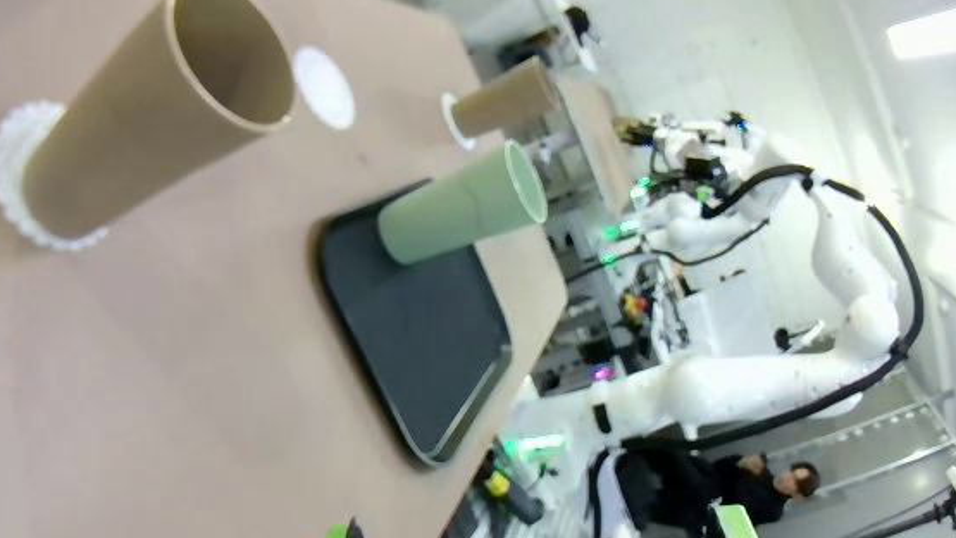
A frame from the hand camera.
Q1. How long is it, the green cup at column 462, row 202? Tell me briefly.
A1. 17.3 centimeters, roughly.

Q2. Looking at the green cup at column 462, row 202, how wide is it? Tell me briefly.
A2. 7.1 centimeters wide.

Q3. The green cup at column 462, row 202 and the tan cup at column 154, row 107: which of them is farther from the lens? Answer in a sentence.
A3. The green cup is more distant.

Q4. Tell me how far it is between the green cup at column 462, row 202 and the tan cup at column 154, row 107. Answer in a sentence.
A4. I'd say 37.8 centimeters.

